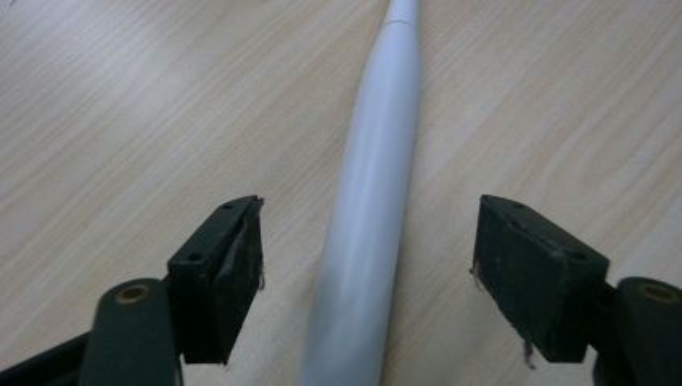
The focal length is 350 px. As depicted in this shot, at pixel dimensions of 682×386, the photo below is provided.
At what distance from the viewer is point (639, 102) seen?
132 millimetres

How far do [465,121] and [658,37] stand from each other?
0.279 feet

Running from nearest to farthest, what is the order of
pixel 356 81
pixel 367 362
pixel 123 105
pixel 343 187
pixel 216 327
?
pixel 216 327 → pixel 367 362 → pixel 343 187 → pixel 356 81 → pixel 123 105

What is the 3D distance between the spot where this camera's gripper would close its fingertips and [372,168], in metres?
0.02

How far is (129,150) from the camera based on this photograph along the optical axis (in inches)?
6.61

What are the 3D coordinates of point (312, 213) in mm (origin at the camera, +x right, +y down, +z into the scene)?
(-11, 8, 139)

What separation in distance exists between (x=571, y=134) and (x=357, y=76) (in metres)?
0.09

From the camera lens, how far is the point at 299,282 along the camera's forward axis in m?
0.13

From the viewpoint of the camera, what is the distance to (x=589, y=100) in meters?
0.14

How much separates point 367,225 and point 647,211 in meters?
0.10

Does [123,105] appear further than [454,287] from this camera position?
Yes

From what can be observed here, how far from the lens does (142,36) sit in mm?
198

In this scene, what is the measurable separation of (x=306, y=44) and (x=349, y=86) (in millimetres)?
36

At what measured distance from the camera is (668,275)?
0.359 ft

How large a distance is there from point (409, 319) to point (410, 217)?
36 millimetres

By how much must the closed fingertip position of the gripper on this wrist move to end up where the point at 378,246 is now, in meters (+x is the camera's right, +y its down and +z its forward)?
(0.002, 0.011, 0.002)

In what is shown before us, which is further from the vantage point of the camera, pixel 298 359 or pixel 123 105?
pixel 123 105

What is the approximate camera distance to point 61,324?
0.457 ft

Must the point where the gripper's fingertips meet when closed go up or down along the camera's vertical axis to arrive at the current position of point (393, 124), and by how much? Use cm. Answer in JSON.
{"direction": "up", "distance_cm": 3.2}

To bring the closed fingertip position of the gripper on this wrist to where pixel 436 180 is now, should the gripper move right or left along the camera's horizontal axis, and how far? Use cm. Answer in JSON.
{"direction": "right", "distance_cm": 2.7}

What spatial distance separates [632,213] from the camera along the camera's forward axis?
11.8cm

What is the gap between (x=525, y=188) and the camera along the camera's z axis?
12.8 centimetres

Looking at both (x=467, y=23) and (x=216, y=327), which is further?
(x=467, y=23)

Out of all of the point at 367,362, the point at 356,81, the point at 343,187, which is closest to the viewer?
the point at 367,362

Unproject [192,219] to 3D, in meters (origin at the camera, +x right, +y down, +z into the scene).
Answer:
(-0.062, 0.011, 0.147)

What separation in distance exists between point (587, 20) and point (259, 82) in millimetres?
149

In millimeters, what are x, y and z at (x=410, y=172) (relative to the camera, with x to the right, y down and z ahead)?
(28, -8, 138)
